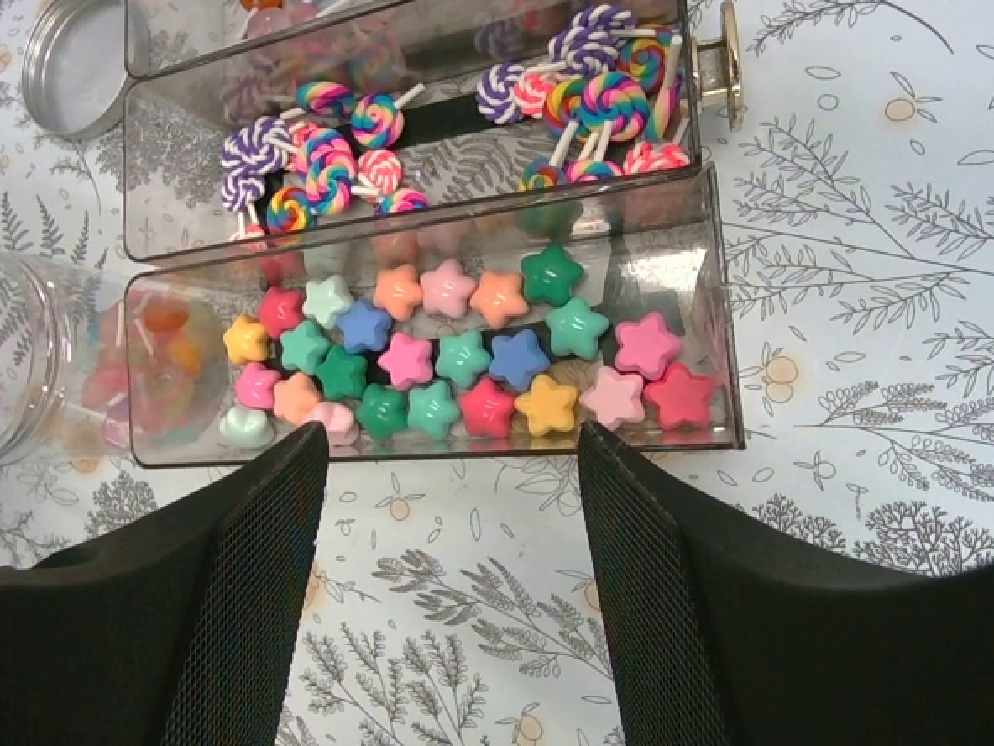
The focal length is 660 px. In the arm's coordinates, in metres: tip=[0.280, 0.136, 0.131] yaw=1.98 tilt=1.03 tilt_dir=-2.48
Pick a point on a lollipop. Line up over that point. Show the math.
Lollipop: at (376, 116)
Going straight down, the gripper lands at: (559, 430)
Offset right in the image ≈ -0.080 m
Offset up in the image ≈ 0.136 m
Image right, in the arm's axes = (cos(yaw), sin(yaw)) = (cos(1.98), sin(1.98)) = (-0.398, 0.917)
Image up, in the arm's axes = (-sin(yaw), cos(yaw)) = (-0.917, -0.398)
Move = offset right × image right + offset up × image up = -0.080 × (-0.398, 0.917) + 0.136 × (-0.917, -0.398) = (-0.093, -0.127) m
Target = tip + move = (0.280, 0.136) + (-0.093, -0.127) = (0.187, 0.009) m
Distance to move = √((-0.093)² + (-0.127)²) = 0.157 m
Lined up already (within 0.02 m)? 0.157 ≥ 0.02, so no
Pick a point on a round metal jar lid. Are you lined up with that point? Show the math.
Round metal jar lid: at (74, 81)
Going straight down, the gripper lands at: (559, 430)
Offset right in the image ≈ -0.284 m
Offset up in the image ≈ 0.197 m
Image right, in the arm's axes = (cos(yaw), sin(yaw)) = (cos(1.98), sin(1.98)) = (-0.398, 0.917)
Image up, in the arm's axes = (-sin(yaw), cos(yaw)) = (-0.917, -0.398)
Move = offset right × image right + offset up × image up = -0.284 × (-0.398, 0.917) + 0.197 × (-0.917, -0.398) = (-0.068, -0.339) m
Target = tip + move = (0.280, 0.136) + (-0.068, -0.339) = (0.212, -0.203) m
Distance to move = √((-0.068)² + (-0.339)²) = 0.346 m
Lined up (within 0.02 m)? 0.346 ≥ 0.02, so no
